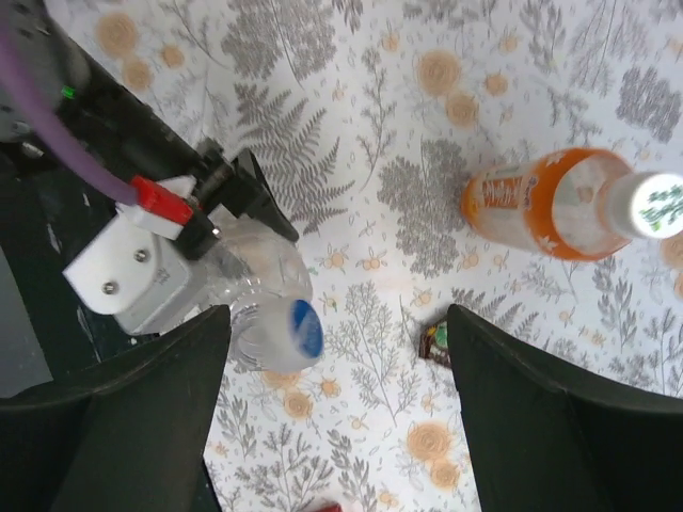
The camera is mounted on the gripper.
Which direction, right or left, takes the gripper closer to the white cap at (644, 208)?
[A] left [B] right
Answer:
B
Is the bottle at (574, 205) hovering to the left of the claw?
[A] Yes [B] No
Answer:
B
